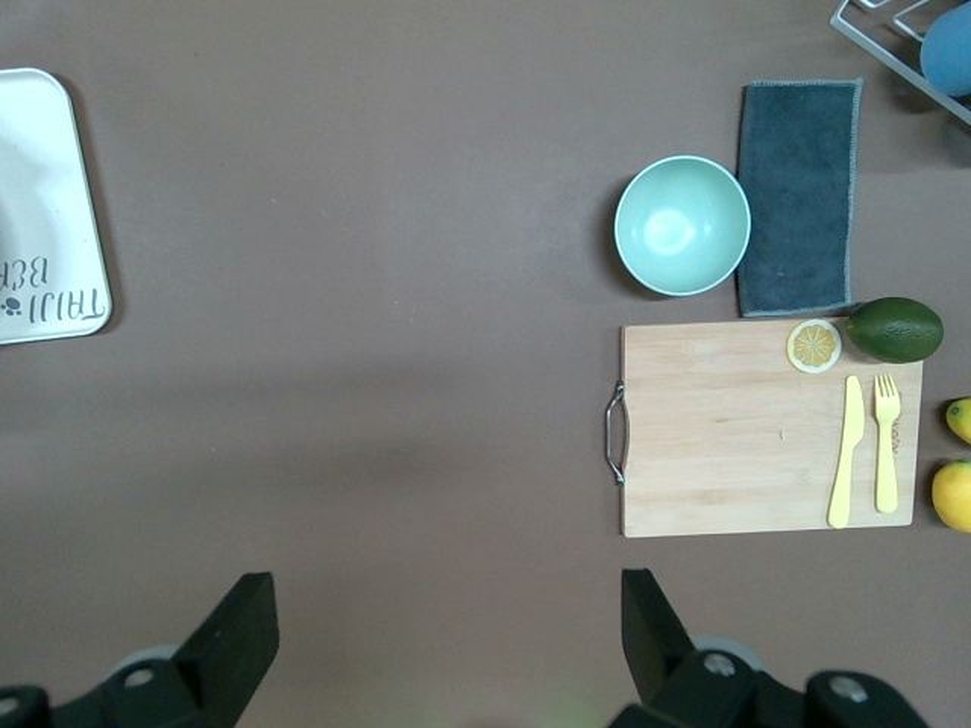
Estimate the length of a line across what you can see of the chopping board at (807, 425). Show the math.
Real span ≈ 32.1 cm
Edge pixels: (628, 429), (916, 424)
Apparent span = √((916 - 628)² + (429 - 424)²) = 288 px
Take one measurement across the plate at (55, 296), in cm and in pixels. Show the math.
Real span ≈ 25.8 cm
Edge pixels: (56, 81), (56, 337)
Apparent span = 337 - 81 = 256 px
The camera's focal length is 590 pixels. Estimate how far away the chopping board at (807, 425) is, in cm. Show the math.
Distance = focal length · real span / apparent span = 590 · 32.1 / 288 = 65.8 cm
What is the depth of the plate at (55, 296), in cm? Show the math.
Distance = focal length · real span / apparent span = 590 · 25.8 / 256 = 59.5 cm
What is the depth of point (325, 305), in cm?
62.1
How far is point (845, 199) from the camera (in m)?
0.61
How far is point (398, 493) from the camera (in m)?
0.65
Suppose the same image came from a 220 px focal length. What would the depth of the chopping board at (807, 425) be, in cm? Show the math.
Distance = focal length · real span / apparent span = 220 · 32.1 / 288 = 24.5 cm
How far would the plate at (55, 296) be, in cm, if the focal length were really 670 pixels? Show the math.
Distance = focal length · real span / apparent span = 670 · 25.8 / 256 = 67.5 cm
